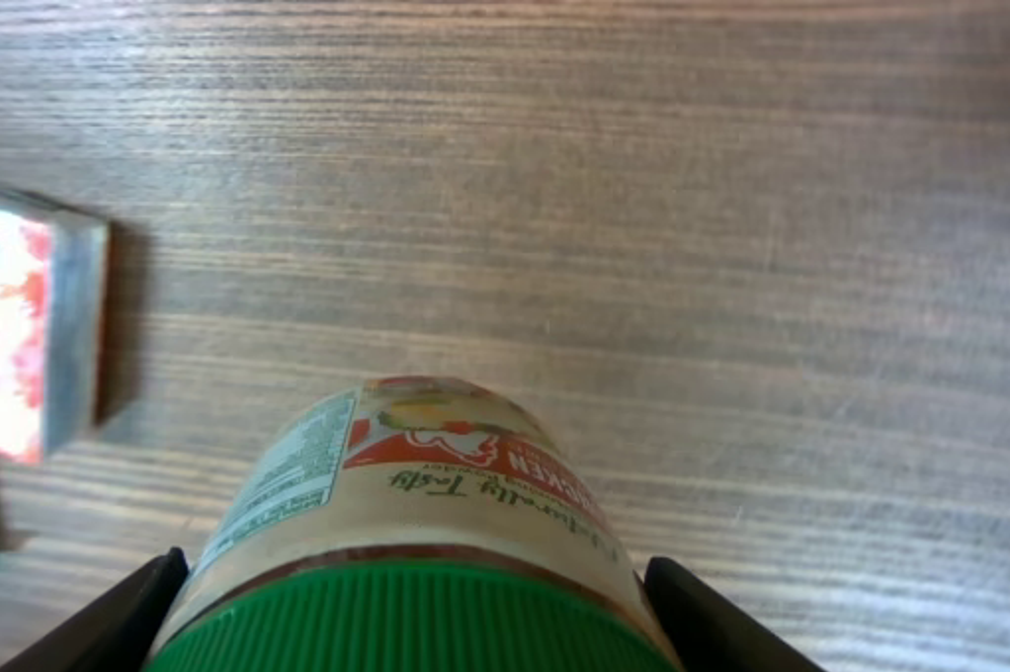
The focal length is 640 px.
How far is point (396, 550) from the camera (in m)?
0.07
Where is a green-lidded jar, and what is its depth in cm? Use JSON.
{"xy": [412, 582], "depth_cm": 6.4}
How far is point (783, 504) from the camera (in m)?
0.18
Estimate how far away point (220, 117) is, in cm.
17.7
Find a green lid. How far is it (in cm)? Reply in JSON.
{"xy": [358, 635], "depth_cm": 5.9}
